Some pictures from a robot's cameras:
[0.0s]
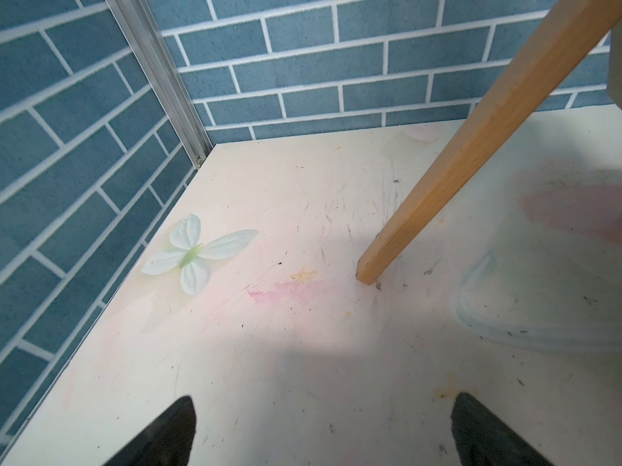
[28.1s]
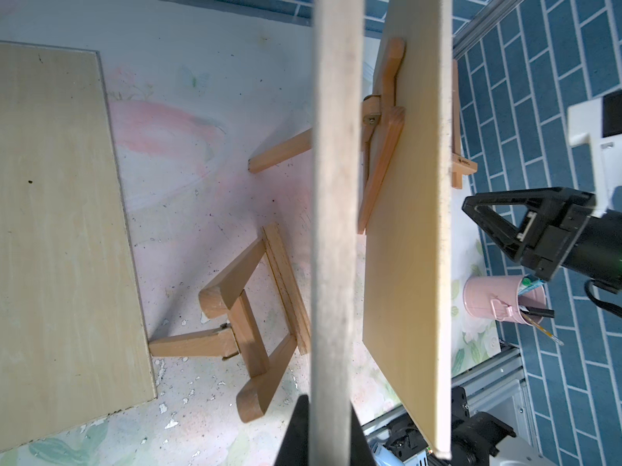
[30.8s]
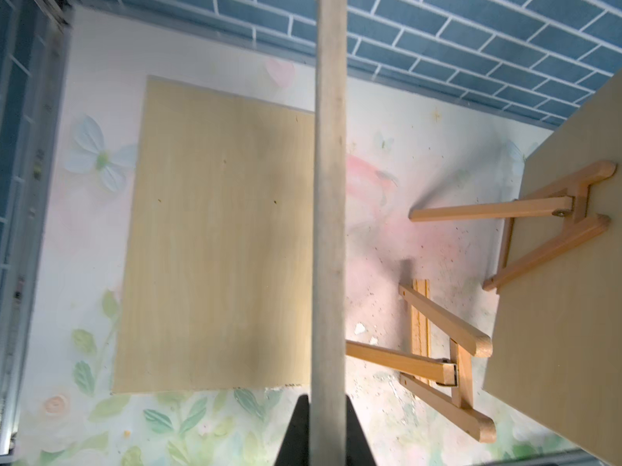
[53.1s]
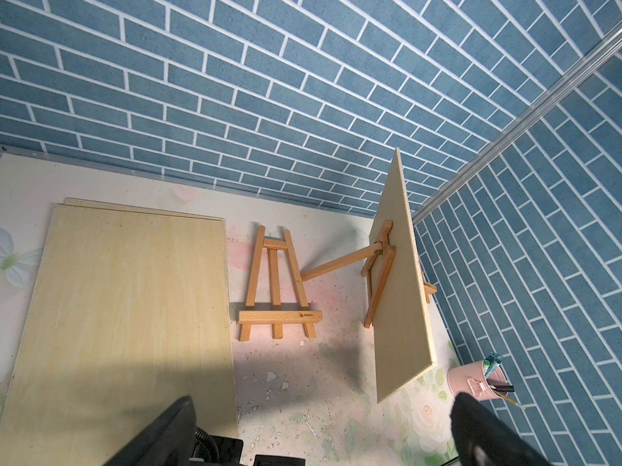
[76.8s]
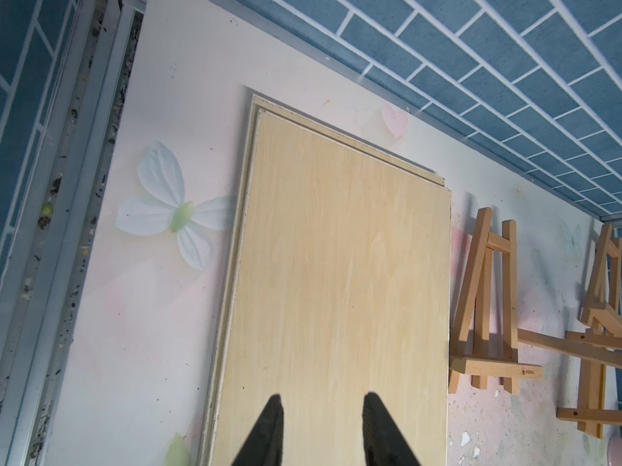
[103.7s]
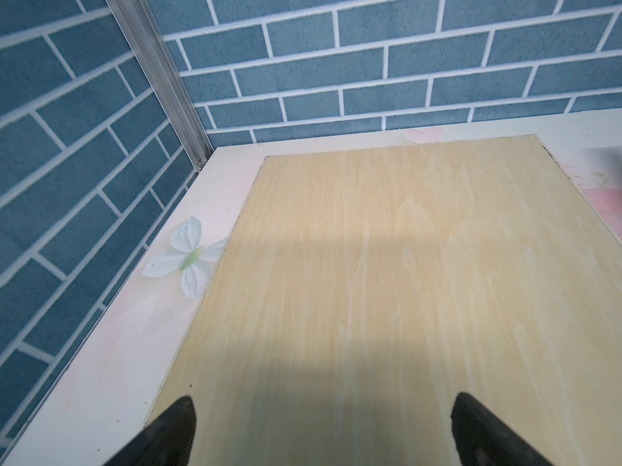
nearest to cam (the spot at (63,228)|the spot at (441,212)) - The spot at (441,212).
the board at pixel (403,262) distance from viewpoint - 200 millimeters.
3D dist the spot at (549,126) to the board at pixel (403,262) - 276 millimeters.
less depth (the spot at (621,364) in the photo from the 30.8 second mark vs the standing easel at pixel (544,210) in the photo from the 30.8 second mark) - The spot at (621,364) in the photo from the 30.8 second mark.
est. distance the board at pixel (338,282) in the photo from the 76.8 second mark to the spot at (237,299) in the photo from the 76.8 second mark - 115 millimeters.
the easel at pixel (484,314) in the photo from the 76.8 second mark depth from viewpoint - 410 millimeters.
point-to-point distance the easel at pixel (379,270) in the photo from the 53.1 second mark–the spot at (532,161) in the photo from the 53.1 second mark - 592 millimeters.
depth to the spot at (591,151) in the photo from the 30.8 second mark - 333 millimeters.
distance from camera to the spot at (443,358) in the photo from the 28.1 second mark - 136 millimeters.
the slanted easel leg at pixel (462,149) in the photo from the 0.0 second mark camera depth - 117 millimeters.
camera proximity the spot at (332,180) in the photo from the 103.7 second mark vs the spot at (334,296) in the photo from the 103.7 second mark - The spot at (334,296) in the photo from the 103.7 second mark.
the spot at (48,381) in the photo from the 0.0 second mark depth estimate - 254 millimeters.
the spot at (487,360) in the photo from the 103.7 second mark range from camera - 142 millimeters.
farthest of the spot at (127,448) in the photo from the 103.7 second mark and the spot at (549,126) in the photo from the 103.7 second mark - The spot at (549,126) in the photo from the 103.7 second mark.
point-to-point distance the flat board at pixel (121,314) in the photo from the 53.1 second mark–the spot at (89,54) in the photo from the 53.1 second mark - 421 millimeters.
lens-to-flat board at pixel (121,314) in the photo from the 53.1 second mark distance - 470 millimeters.
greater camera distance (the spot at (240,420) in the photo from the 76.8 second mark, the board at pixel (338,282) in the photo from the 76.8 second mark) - The board at pixel (338,282) in the photo from the 76.8 second mark.
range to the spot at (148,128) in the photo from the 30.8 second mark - 439 millimeters.
